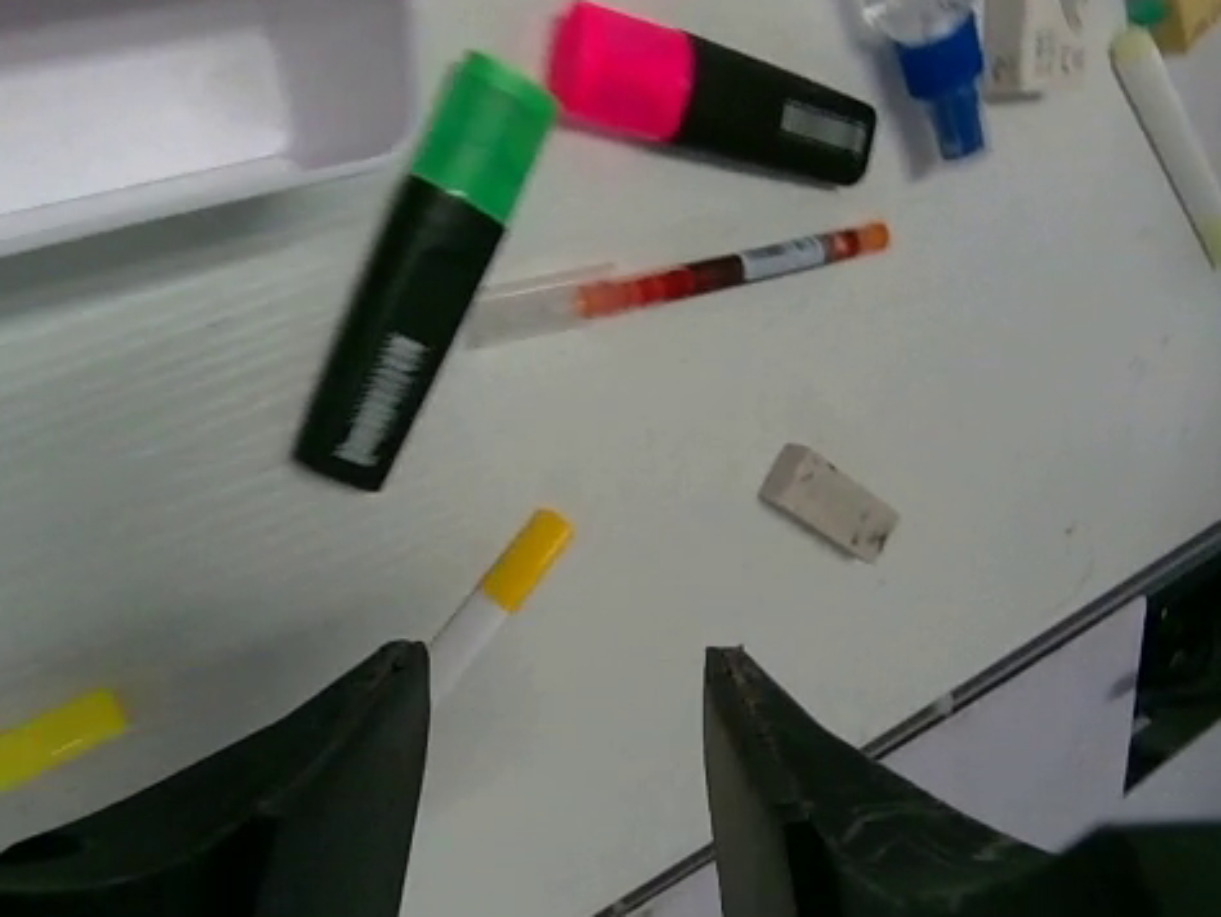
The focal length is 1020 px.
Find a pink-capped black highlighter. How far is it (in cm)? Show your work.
Location: (637, 78)
Endpoints: (695, 148), (727, 47)
Size in the image = √((727 − 695)² + (148 − 47)²) = 106 px
Actual size ≈ 2.6 cm
Distance from the camera = focal length × actual size ÷ size in the image = 1020 × 2.6 ÷ 106 = 25.0 cm
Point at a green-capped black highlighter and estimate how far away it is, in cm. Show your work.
Location: (495, 117)
Endpoints: (334, 477), (514, 69)
Size in the image = √((514 − 334)² + (477 − 69)²) = 446 px
Actual size ≈ 10.3 cm
Distance from the camera = focal length × actual size ÷ size in the image = 1020 × 10.3 ÷ 446 = 23.6 cm
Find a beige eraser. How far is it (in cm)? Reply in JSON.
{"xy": [804, 485], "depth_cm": 32.5}
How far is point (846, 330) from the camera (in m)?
0.327
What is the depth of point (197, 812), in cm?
8.4
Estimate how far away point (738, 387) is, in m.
0.311
